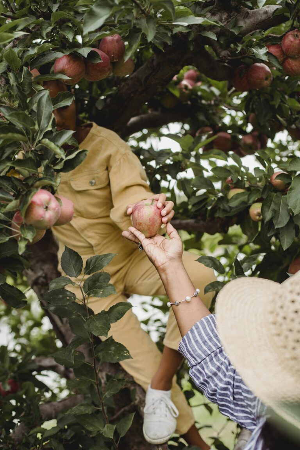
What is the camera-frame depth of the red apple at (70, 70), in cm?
124.3
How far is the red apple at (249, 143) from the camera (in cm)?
210.2
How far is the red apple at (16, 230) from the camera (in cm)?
100.5
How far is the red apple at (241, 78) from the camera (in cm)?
167.3
